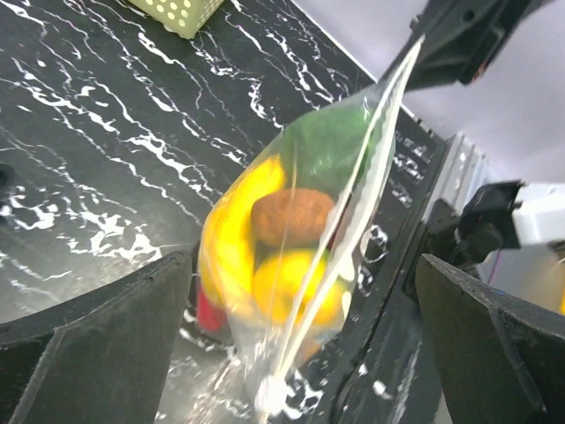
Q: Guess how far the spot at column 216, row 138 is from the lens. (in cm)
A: 47.0 cm
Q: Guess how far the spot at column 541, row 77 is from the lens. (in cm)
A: 59.5 cm
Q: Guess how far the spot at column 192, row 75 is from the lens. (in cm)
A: 49.2 cm
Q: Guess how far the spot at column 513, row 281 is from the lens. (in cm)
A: 62.1 cm
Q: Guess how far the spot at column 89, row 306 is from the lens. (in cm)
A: 9.3 cm
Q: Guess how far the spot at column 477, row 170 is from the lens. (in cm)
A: 71.2 cm
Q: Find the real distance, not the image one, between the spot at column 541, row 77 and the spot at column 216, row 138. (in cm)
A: 53.6 cm
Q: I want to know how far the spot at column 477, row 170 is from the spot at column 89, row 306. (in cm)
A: 75.6 cm
